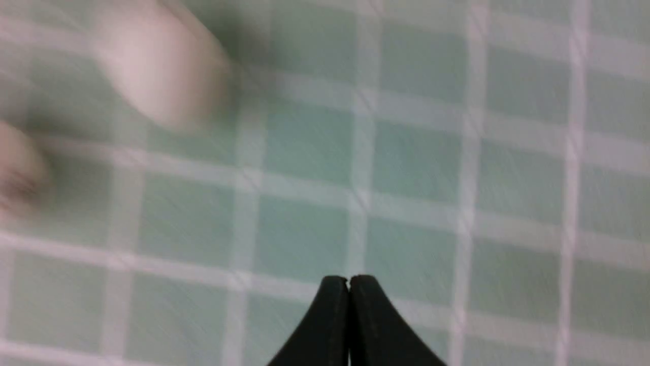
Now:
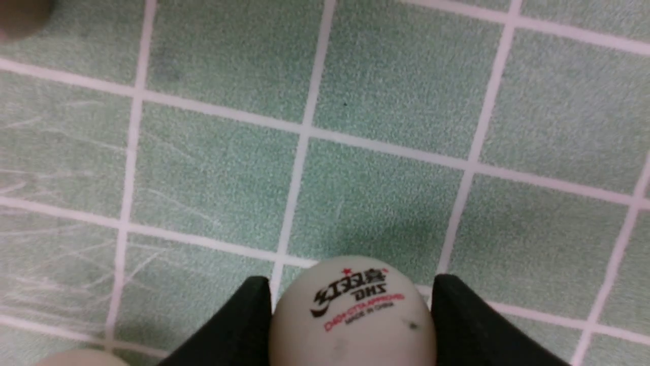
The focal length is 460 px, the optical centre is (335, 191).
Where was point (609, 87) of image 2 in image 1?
[415, 154]
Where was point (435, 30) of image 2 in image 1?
[331, 126]
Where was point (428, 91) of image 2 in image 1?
[329, 153]
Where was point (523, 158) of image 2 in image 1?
[377, 187]
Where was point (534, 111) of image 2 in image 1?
[381, 164]
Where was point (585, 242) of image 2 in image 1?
[413, 232]
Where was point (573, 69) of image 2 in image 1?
[397, 146]
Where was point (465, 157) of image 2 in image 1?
[348, 186]
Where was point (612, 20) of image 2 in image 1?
[413, 124]
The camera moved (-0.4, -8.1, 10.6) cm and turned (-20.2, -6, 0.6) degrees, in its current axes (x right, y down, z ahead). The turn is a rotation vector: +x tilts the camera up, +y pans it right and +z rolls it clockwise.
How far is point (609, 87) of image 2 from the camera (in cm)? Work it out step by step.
In image 1: (415, 154)
Lens distortion: small
Without the rotation = (415, 154) rotated by (20.2, 6, -0.6) degrees = (476, -26)
Disparity in x = 476 − 609 = -133 px
Pixels from centre = 476 − 335 = 141 px
Depth = (focal length × move right − pixels from centre × move ahead) / disparity = (460 × (-0.4) − 141 × 10.6) / (-133) = (-184 − 1494.6) / (-133) = -1678.6 / (-133) = 12.6 cm
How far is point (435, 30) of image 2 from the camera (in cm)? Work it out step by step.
In image 1: (331, 126)
Lens distortion: small
Without the rotation = (331, 126) rotated by (20.2, 6, -0.6) degrees = (381, -57)
Disparity in y = -57 − 30 = -87 px
Pixels from centre = -57 − 191 = -248 px
Depth = (focal length × move down − pixels from centre × move ahead) / disparity = (460 × (-8.1) − (-248) × 10.6) / (-87) = (-3726 − (-2628.8)) / (-87) = -1097.2 / (-87) = 12.6 cm
